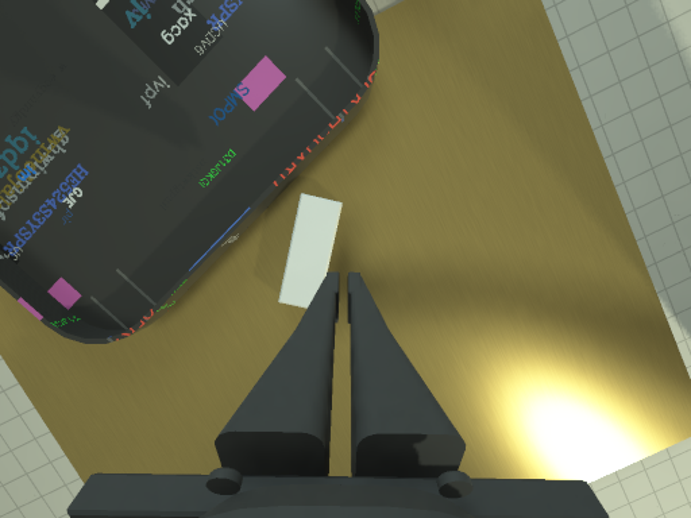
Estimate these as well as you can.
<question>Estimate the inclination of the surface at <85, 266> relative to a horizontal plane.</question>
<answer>0 deg</answer>
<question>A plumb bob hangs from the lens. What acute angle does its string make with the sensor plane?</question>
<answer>84 deg</answer>
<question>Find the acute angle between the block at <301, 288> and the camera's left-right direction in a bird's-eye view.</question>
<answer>77 deg</answer>
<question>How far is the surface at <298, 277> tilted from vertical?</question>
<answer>90 deg</answer>
